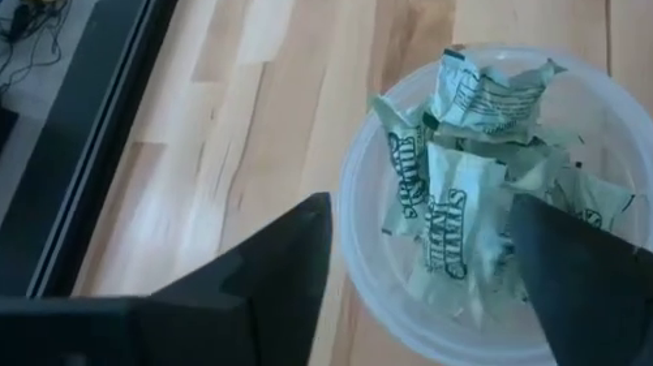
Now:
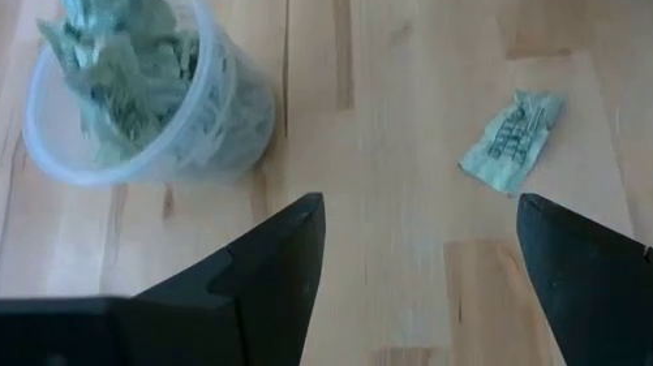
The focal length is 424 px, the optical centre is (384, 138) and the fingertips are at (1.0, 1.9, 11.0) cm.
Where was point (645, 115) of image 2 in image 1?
out of view
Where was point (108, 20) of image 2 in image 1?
[497, 121]
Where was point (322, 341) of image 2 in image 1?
out of view
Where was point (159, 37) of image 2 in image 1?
[530, 138]
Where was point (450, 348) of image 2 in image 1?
out of view
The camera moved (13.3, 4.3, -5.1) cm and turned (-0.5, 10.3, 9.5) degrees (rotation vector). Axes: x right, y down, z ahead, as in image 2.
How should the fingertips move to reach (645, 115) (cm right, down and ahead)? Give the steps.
Match in image 1: out of view, so can't triangulate
Depth by eye ≈ 20.0 cm
Right of the camera ≈ 12.5 cm
Down from the camera ≈ -1.1 cm
From the fingertips = (right, down, depth) - fingertips = (12.5, -1.1, 20.0) - (1.0, 1.9, 11.0) = (11.5, -3.0, 9.0) cm
If I closed now, would that point be between the fingertips? no
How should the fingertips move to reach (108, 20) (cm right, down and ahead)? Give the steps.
Match in image 1: (497, 121)
Lens distortion: small
Without the rotation = (497, 121) rotated by (0.5, -10.3, -9.5) degrees = (414, 106)
Shift in x = 414 - 108 = 306 px
Pixels from centre = 414 - 384 = 30 px
Depth = (focal length × move right - pixels from centre × move ahead) / shift = (424 × 13.3 - 30 × (-5.1)) / 306 = (5639.2 - (-153)) / 306 = 5792.2 / 306 = 18.9 cm
Right of the camera = (x - centre x) × depth / focal length = (108 - 384) × 18.9 / 424 = -12.3 cm
Down from the camera = (y - centre y) × depth / focal length = (20 - 138) × 18.9 / 424 = -5.3 cm
From the fingertips = (right, down, depth) - fingertips = (-12.3, -5.3, 18.9) - (1.0, 1.9, 11.0) = (-13.3, -7.2, 7.9) cm
If I closed now, would that point be between the fingertips? no
